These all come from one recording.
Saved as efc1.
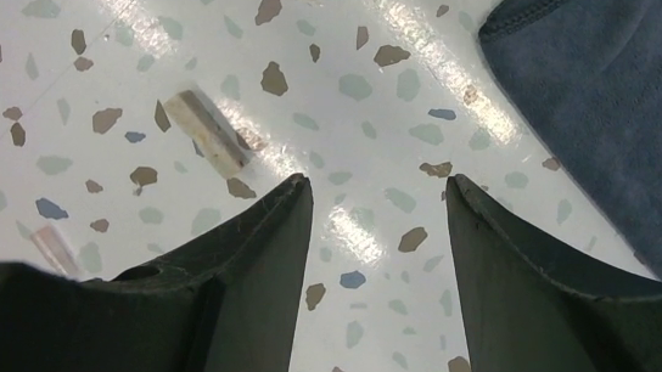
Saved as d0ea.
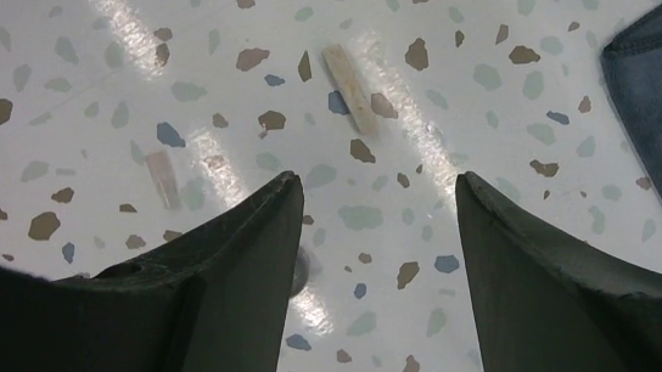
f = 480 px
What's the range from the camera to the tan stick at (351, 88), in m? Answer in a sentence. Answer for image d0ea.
It's roughly 0.275 m from the lens.
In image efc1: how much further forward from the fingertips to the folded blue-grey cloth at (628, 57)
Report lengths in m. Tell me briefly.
About 0.121 m.
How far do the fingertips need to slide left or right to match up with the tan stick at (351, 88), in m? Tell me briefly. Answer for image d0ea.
0.016 m left.
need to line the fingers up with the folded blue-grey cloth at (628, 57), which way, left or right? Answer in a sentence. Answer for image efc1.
Pretty sure it's right.
